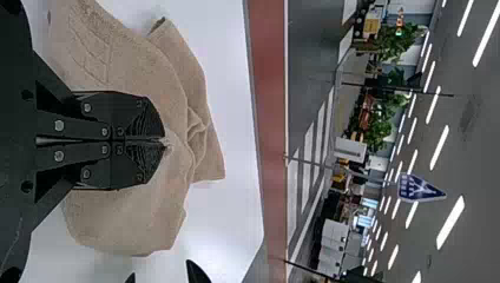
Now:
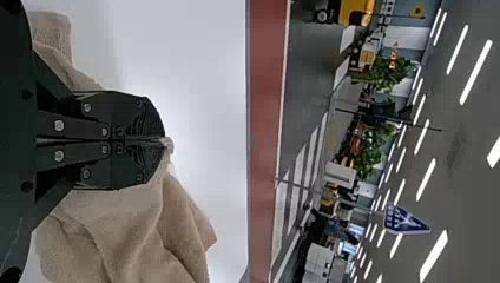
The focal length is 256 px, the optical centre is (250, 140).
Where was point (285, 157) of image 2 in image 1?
[294, 135]
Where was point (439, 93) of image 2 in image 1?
[450, 57]
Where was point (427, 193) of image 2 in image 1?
[441, 162]
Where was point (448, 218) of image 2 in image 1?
[465, 184]
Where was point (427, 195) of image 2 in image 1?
[441, 163]
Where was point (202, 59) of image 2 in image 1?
[196, 16]
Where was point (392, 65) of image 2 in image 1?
[398, 32]
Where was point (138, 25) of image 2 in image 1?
out of view
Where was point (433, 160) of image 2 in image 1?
[446, 128]
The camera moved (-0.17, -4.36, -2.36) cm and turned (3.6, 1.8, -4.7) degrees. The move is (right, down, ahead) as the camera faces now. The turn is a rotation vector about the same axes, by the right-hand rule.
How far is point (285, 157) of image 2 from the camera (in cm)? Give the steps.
Match in image 1: (294, 135)
Lens distortion: small
Without the rotation = (294, 135) rotated by (-3.6, -1.8, 4.7) degrees = (285, 154)
Shift in y = 154 − 157 = -3 px, too small to triangulate
Depth ≈ 419.6 cm
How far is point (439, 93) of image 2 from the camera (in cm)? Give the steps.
Match in image 1: (450, 57)
Lens distortion: small
Without the rotation = (450, 57) rotated by (-3.6, -1.8, 4.7) degrees = (440, 92)
Shift in x = 440 − 439 = 1 px, too small to triangulate
Depth ≈ 738.3 cm
